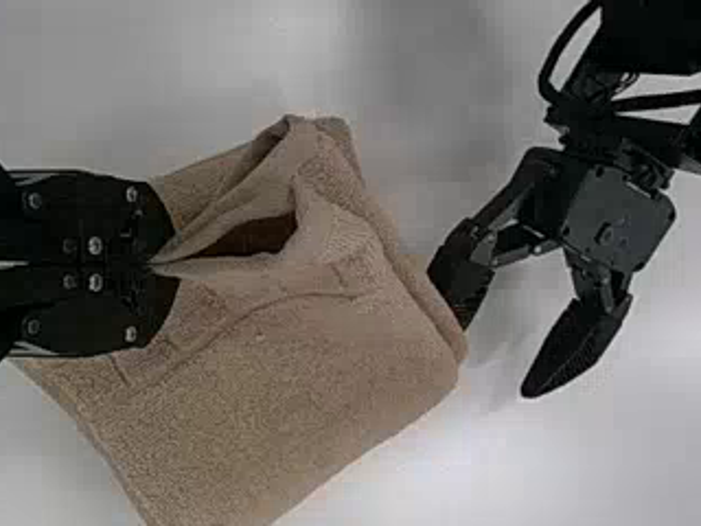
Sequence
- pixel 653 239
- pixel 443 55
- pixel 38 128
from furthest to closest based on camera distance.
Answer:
pixel 443 55, pixel 653 239, pixel 38 128

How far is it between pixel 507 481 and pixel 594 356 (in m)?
0.132

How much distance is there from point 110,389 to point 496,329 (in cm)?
26.6

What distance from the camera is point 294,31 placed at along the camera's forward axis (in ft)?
0.938

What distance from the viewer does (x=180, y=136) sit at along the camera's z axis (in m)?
0.260

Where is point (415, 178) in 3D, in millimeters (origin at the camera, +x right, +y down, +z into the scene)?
(44, -58, 327)

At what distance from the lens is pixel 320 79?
294mm

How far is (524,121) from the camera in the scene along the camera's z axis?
0.366 m

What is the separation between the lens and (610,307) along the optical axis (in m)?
0.301

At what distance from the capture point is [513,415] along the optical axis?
0.378m

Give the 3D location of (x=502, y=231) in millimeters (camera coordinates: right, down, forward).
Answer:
(85, -18, 268)

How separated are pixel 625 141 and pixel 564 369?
15.1cm

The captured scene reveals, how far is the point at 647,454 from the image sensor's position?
45.3cm

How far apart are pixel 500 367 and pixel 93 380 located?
0.921 feet

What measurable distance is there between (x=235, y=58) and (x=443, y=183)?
16.0 centimetres

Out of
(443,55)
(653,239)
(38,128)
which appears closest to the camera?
(38,128)

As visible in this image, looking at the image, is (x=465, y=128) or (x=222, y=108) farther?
(x=465, y=128)

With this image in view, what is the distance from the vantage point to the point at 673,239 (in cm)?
45.3

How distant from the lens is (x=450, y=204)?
341 millimetres

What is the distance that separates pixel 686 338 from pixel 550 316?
187 mm

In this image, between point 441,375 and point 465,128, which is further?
point 465,128

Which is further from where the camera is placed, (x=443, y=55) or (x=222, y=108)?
(x=443, y=55)

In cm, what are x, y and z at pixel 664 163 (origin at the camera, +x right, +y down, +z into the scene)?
(16.1, -5.1, 24.6)
